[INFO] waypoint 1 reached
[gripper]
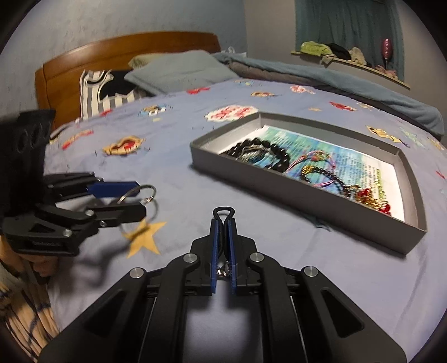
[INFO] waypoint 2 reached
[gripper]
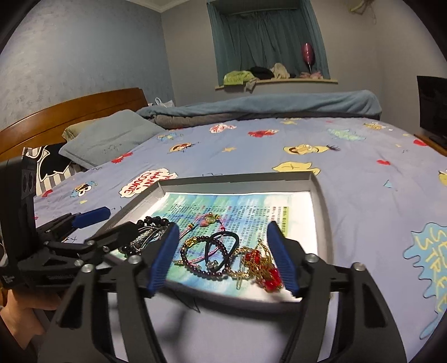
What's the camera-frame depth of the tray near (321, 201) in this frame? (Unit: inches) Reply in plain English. The tray near (321, 201) has a depth from the camera of 6.8 inches.
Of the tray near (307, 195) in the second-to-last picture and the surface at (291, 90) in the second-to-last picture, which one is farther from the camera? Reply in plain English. Of the surface at (291, 90) in the second-to-last picture and the tray near (307, 195) in the second-to-last picture, the camera is farther from the surface at (291, 90) in the second-to-last picture.
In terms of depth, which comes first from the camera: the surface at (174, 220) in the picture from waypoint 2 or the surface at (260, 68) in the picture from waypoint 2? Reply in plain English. Looking at the surface at (174, 220) in the picture from waypoint 2 and the surface at (260, 68) in the picture from waypoint 2, what sits nearer the lens is the surface at (174, 220) in the picture from waypoint 2.
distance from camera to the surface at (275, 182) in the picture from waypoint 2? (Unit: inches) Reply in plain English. Seen from the camera, the surface at (275, 182) in the picture from waypoint 2 lies at a depth of 10.1 inches.
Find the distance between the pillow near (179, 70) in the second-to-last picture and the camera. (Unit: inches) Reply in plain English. The estimated depth of the pillow near (179, 70) in the second-to-last picture from the camera is 32.4 inches.
